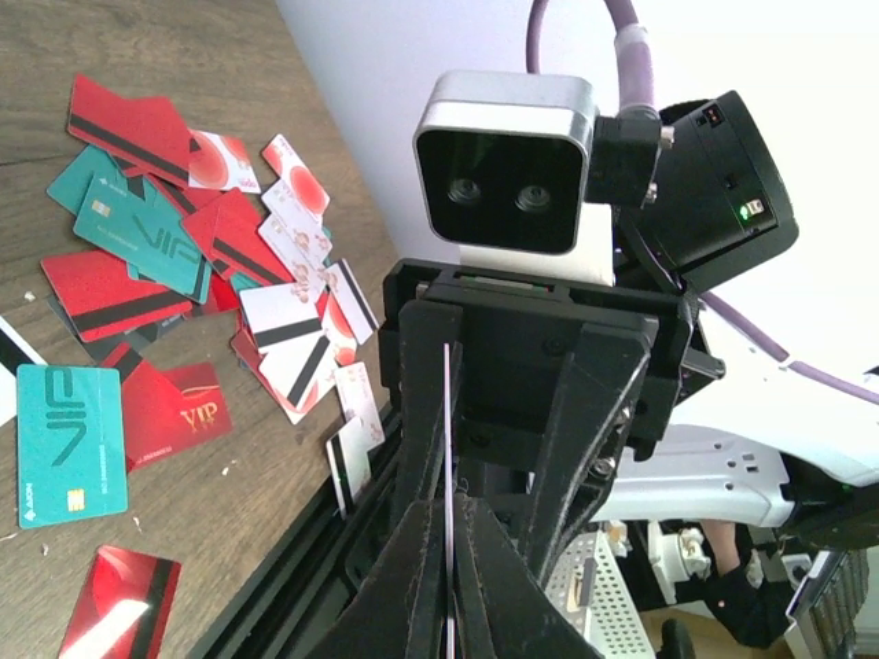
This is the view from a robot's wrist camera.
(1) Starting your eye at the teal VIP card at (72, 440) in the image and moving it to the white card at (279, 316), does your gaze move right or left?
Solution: right
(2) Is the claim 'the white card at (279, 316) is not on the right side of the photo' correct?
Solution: yes
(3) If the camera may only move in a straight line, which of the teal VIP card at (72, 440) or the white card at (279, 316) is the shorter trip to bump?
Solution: the teal VIP card
